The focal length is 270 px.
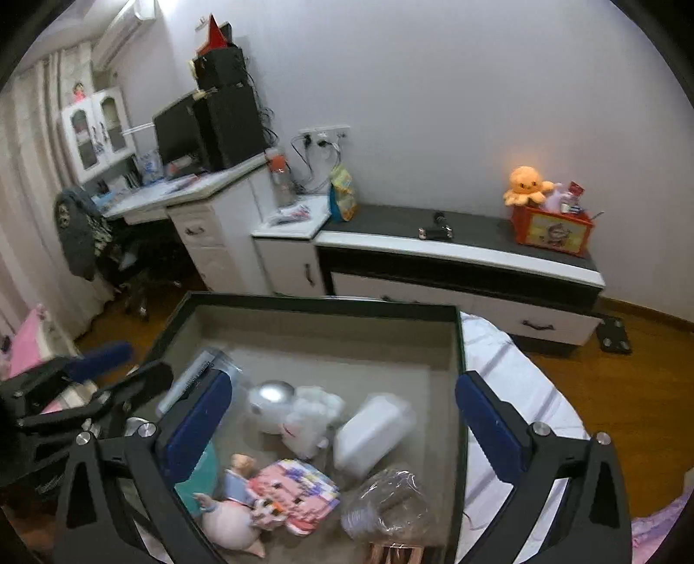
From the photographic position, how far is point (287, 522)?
0.370 ft

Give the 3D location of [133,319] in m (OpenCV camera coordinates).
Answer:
(-1.492, 0.159, 1.483)

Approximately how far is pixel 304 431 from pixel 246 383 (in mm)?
108

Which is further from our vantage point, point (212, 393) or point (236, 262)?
point (236, 262)

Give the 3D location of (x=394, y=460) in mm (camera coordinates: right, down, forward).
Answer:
(39, 121, 169)

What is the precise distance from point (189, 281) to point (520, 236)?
1.968 meters

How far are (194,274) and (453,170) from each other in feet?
5.801

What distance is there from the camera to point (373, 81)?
818mm

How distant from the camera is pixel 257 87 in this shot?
37.67 inches

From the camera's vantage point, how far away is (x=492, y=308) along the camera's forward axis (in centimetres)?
89.3

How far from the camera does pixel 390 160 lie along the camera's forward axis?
1.046m

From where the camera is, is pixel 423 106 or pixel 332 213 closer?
pixel 423 106

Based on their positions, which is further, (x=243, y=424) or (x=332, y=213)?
(x=332, y=213)

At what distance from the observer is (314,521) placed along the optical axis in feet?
0.375

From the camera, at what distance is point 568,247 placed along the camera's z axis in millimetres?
750

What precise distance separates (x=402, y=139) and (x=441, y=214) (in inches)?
14.13

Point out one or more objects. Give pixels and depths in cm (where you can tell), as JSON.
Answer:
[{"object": "low black-and-white cabinet", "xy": [459, 255], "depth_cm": 83.5}, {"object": "dark-rimmed box", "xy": [321, 302], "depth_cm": 23.6}, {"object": "white plush", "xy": [308, 416], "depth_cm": 15.7}, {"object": "pink pack", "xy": [295, 495], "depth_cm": 12.4}, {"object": "white charger", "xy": [372, 434], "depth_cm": 14.9}, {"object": "clear bag", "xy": [385, 506]}]

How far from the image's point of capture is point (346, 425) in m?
0.159
